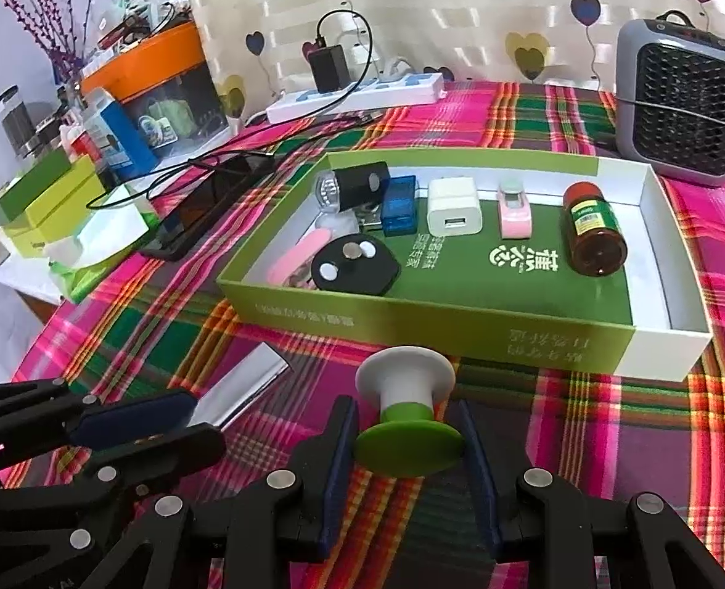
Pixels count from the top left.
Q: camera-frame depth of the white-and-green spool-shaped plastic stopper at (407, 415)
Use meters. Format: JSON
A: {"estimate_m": 0.105}
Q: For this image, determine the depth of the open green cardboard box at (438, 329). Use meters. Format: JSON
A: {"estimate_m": 0.157}
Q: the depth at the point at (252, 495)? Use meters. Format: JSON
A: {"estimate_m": 0.072}
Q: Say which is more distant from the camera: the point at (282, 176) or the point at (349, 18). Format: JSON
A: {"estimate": "point at (349, 18)"}
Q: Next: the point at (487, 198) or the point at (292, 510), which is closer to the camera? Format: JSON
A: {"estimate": "point at (292, 510)"}
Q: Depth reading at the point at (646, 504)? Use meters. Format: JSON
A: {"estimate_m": 0.054}
